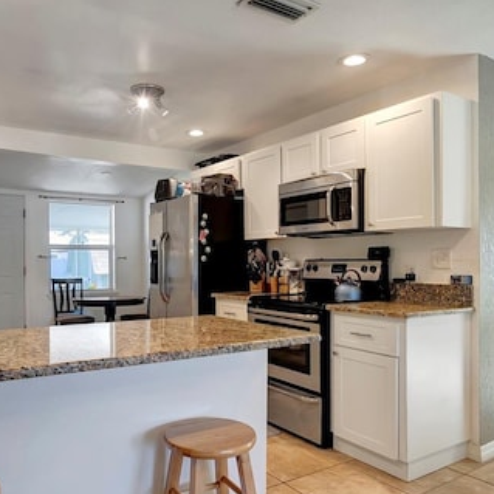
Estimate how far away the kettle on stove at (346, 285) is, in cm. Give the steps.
Opposite edges: (348, 268), (347, 302)
Actual span ≈ 23.3 cm
Span in pixels = √((348 − 347)² + (302 − 268)²) = 34 px
Focal length ≈ 460 px
Distance = focal length × actual span / span in pixels = 460 × 23.3 / 34 = 315.2 cm
